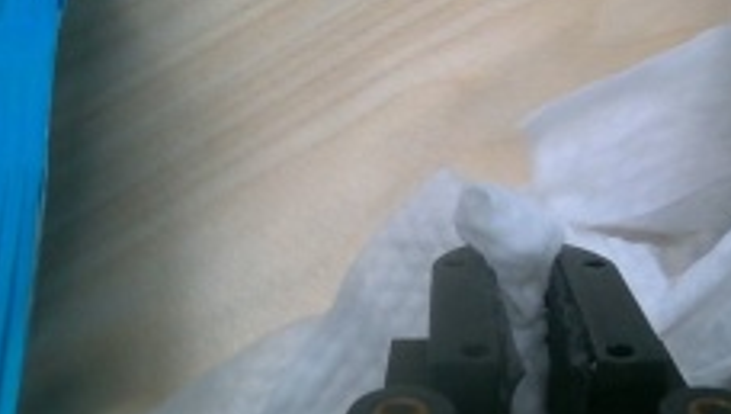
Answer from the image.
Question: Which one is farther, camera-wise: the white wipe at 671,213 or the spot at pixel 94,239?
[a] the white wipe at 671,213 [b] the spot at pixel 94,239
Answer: [b]

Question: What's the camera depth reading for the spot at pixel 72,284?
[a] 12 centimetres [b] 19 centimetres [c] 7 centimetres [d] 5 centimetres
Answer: [a]

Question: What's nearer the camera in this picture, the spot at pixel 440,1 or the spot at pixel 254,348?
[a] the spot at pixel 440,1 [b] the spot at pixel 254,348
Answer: [b]

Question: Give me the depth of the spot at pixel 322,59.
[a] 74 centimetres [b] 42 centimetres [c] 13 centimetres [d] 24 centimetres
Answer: [c]

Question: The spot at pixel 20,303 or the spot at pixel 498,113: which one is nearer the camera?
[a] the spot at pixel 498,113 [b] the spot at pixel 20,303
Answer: [b]

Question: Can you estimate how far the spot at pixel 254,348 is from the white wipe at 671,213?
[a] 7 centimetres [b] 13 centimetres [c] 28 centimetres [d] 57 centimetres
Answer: [a]

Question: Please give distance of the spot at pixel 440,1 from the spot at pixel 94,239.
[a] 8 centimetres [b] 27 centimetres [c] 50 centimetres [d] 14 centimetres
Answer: [a]

